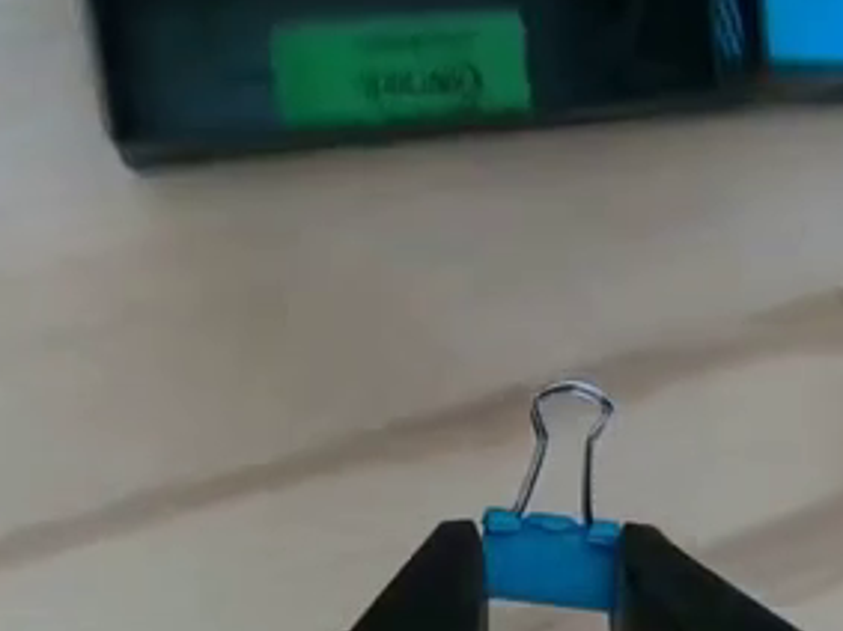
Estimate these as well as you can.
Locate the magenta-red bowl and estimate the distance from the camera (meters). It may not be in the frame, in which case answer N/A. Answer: N/A
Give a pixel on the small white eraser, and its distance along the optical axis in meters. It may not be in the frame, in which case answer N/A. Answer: N/A
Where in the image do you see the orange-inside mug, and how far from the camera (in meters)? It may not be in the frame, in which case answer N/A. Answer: N/A
